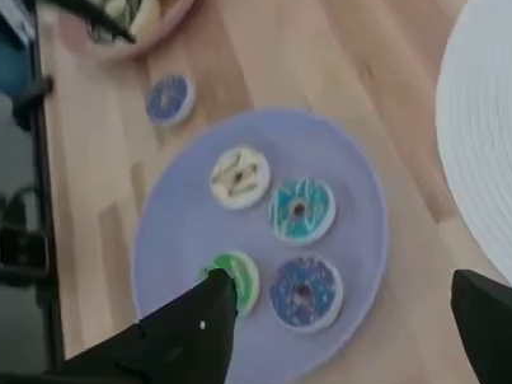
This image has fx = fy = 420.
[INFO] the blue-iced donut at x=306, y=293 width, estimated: 5 centimetres
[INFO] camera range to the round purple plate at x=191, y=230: 32 centimetres
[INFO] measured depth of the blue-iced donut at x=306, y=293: 26 centimetres
